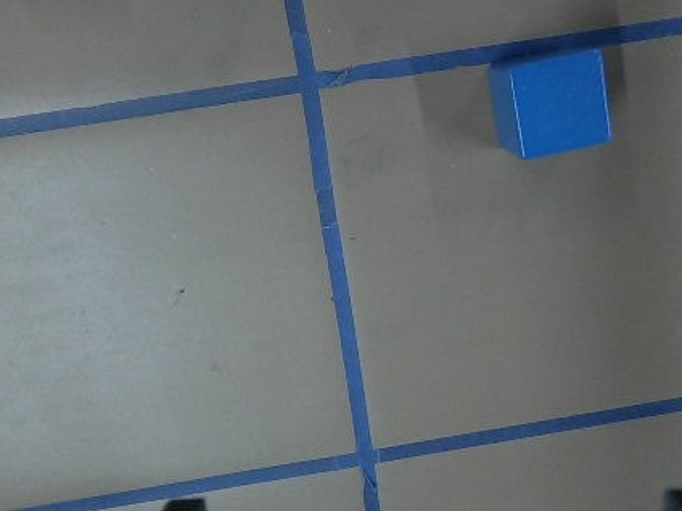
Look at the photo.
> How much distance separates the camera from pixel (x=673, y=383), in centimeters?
About 47.3 centimeters
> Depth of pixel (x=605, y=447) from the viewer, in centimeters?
About 48.3 centimeters
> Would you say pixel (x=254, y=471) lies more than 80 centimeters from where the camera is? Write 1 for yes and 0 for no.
0
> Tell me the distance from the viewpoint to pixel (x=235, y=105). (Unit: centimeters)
About 42.0 centimeters
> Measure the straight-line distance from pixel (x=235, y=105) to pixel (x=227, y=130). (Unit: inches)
About 0.6 inches
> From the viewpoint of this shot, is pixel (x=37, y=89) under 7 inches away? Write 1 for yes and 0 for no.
0
